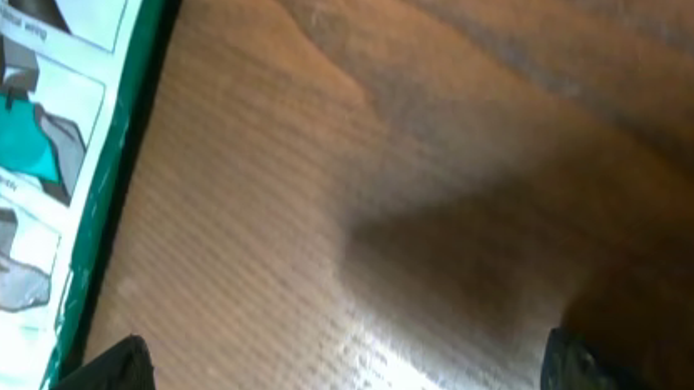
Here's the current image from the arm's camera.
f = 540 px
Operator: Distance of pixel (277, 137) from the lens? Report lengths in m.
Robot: 0.132m
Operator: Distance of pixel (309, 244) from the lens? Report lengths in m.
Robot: 0.127m
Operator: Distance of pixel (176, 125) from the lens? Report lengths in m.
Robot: 0.151m
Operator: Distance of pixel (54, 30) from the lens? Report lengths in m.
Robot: 0.155m
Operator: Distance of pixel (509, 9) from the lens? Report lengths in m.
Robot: 0.100m
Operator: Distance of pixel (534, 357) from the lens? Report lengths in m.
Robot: 0.101m
